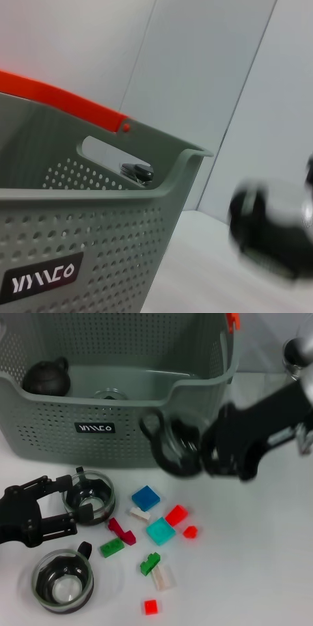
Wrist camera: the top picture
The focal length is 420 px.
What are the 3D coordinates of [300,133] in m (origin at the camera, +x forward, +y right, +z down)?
(0.885, 0.306, -0.049)

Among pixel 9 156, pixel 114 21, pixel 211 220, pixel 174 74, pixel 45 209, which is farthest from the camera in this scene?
pixel 211 220

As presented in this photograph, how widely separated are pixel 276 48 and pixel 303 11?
9.2 centimetres

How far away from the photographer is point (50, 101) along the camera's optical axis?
0.500m

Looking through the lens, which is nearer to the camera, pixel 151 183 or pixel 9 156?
pixel 151 183

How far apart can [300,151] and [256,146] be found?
94mm

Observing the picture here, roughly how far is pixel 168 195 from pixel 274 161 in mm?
624

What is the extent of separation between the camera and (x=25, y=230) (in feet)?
0.735

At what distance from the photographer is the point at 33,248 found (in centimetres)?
23.4

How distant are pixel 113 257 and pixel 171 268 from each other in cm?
31.3

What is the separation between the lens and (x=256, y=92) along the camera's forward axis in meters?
0.932

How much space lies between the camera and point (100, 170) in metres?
0.466

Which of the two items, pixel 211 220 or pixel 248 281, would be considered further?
pixel 211 220

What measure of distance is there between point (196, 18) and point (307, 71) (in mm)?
298

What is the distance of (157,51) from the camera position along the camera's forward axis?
673 mm

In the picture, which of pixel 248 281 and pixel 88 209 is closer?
pixel 88 209

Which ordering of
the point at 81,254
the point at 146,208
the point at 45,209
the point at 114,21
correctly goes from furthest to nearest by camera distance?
the point at 114,21 > the point at 146,208 > the point at 81,254 > the point at 45,209

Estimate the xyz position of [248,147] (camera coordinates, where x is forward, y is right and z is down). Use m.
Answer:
(0.939, 0.208, -0.019)

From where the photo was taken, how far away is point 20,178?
0.504m

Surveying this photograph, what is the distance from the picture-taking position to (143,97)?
68.8 centimetres

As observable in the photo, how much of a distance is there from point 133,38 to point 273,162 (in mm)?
452

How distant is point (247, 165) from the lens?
93.9cm

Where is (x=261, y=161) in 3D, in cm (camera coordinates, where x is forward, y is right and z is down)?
(92.4, 23.4, 1.1)
